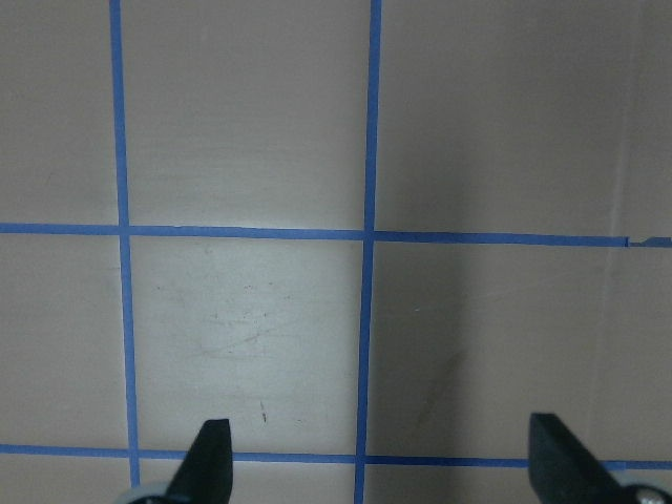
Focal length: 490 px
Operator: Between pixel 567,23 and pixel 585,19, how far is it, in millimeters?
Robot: 17mm
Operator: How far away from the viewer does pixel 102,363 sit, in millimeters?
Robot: 504mm
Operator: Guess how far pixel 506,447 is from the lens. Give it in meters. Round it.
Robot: 0.51m
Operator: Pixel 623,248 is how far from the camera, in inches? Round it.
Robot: 19in
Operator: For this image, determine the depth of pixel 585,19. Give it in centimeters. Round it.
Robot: 45cm
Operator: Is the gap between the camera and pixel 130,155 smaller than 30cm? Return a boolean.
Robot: false
